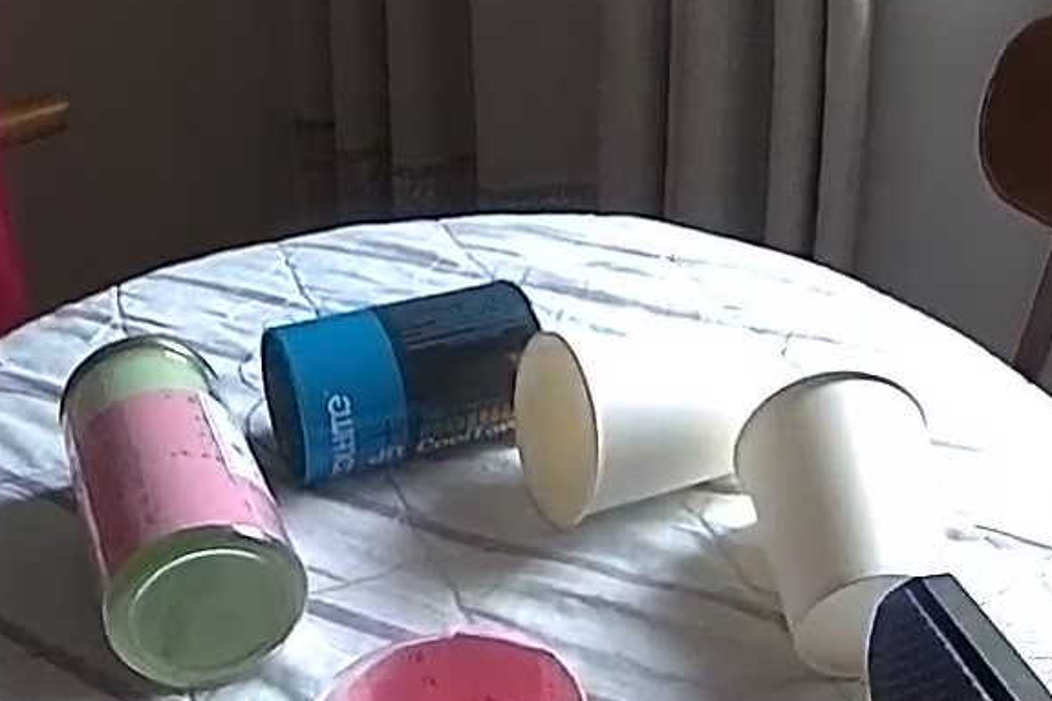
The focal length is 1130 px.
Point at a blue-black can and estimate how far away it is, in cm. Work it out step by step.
Position in the image: (405, 379)
Endpoints: (389, 304), (422, 455)
Span in the image = sqrt((422 - 389)^2 + (455 - 304)^2) = 155 px
Physical span ≈ 6.0 cm
Depth = focal length * physical span / span in the image = 1130 * 6.0 / 155 = 43.7 cm
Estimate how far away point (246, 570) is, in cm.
33.5
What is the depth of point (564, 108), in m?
1.237
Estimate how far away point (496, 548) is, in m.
0.403
